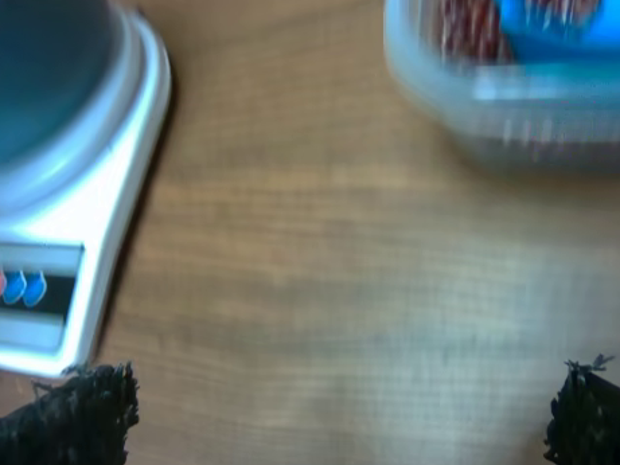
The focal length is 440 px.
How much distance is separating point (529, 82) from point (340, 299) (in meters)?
0.112

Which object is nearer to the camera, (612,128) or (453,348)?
(612,128)

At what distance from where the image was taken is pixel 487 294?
16.6cm

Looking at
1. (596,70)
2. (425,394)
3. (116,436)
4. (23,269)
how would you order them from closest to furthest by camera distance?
(116,436) → (596,70) → (425,394) → (23,269)

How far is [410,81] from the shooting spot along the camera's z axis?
0.131 metres

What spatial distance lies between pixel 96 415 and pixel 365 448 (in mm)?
110

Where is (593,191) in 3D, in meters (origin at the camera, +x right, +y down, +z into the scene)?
(0.114, -0.016, 0.165)

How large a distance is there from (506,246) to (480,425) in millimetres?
69

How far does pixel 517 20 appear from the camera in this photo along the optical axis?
0.139 metres

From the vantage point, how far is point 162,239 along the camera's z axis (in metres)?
0.235

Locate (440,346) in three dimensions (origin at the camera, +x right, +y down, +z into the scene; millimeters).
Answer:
(51, 44, 166)

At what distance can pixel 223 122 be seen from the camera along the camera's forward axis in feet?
0.821

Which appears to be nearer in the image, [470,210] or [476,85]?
[476,85]

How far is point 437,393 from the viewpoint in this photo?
16.0cm

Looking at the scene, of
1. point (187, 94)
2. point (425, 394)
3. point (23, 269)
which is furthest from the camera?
point (187, 94)

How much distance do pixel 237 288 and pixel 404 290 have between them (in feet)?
0.257

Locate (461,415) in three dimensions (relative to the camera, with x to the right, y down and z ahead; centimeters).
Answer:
(5.6, 6.7, 15.4)

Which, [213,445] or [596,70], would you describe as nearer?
[596,70]

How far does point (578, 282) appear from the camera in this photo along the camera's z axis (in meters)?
0.155

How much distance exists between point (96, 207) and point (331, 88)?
0.135 m

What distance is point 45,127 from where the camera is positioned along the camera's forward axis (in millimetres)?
218

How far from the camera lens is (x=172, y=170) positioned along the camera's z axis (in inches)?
9.85

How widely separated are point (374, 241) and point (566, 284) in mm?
79
